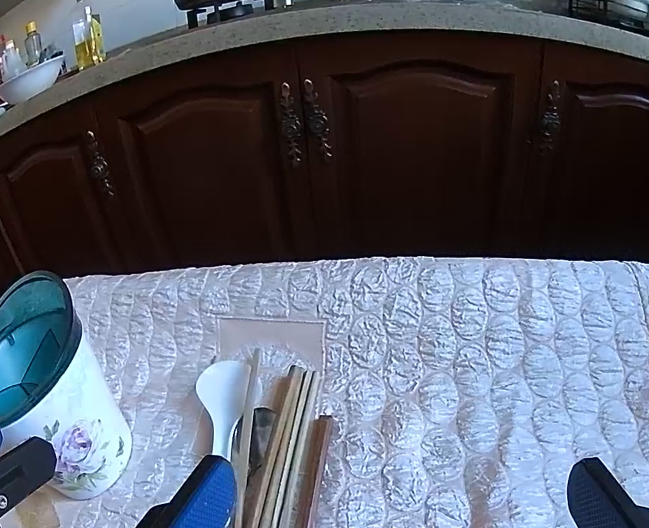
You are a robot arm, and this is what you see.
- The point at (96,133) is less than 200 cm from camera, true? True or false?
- True
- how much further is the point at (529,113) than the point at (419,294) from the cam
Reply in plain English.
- Looks like 29.7 cm.
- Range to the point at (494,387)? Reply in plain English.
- It's about 29.4 cm away.
